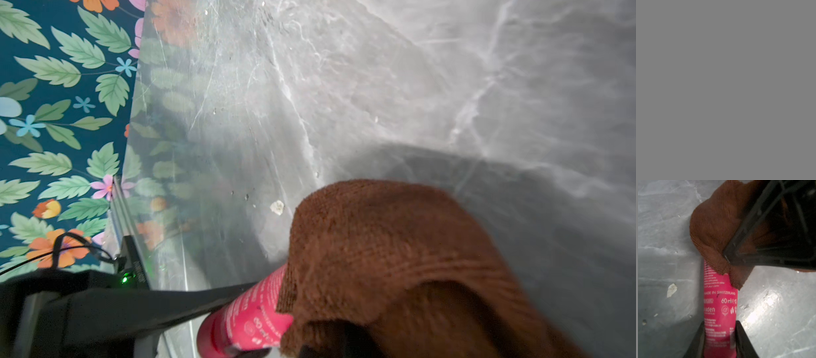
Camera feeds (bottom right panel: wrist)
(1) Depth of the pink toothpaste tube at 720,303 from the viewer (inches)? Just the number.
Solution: 3
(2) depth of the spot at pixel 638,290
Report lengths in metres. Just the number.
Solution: 0.09
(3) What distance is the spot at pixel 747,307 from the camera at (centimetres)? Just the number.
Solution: 11
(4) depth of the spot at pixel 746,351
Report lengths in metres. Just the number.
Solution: 0.06
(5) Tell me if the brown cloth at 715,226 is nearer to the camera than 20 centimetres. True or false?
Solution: True.
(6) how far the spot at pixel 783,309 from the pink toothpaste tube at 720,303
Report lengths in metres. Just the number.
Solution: 0.07
